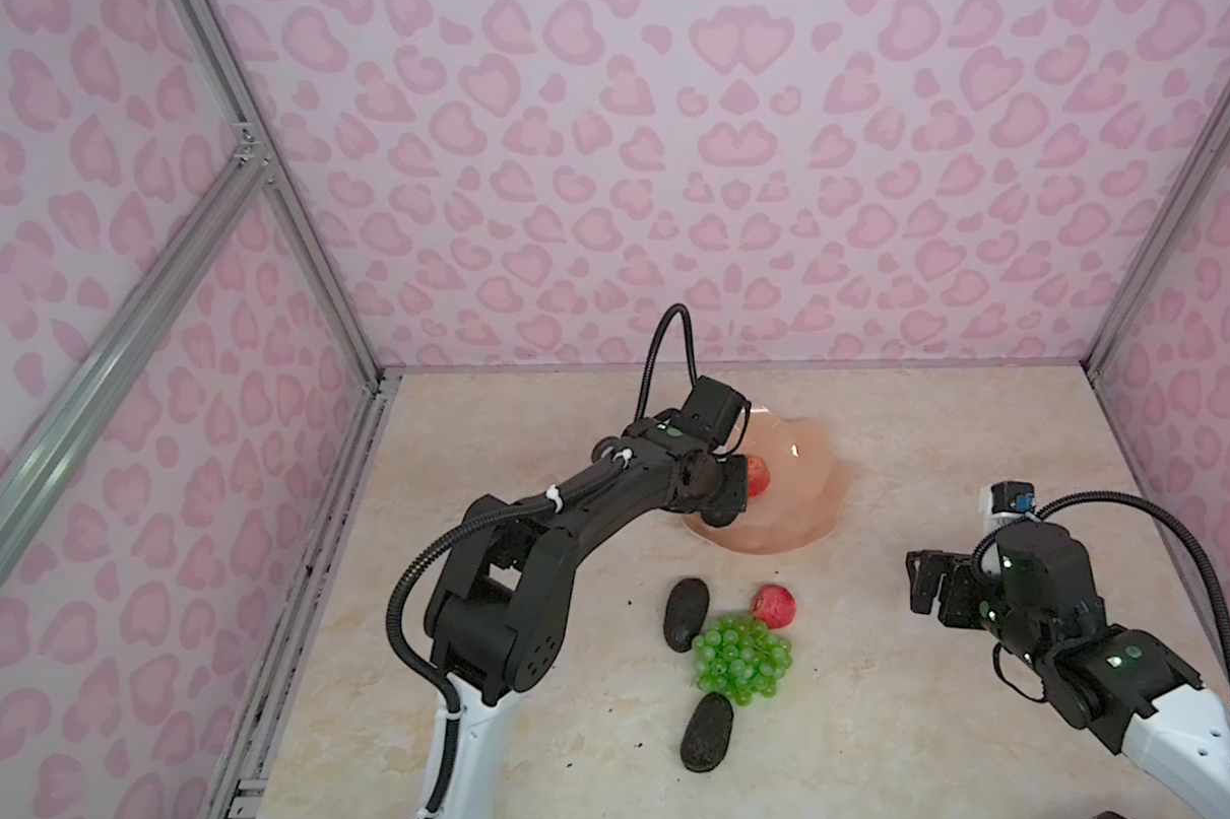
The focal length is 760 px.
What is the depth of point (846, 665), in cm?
91.3
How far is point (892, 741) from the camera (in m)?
0.86
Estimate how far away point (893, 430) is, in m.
1.15
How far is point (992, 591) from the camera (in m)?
0.70
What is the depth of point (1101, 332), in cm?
121.7
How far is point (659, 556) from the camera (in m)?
1.02
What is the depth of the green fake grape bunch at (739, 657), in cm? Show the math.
True span ≈ 9.6 cm
Endpoints: (713, 691), (765, 623)
Span in pixels = sqrt((765 - 713)^2 + (691 - 623)^2) = 86 px
Distance from the camera = focal length * true span / span in pixels = 760 * 9.6 / 86 = 84.8 cm
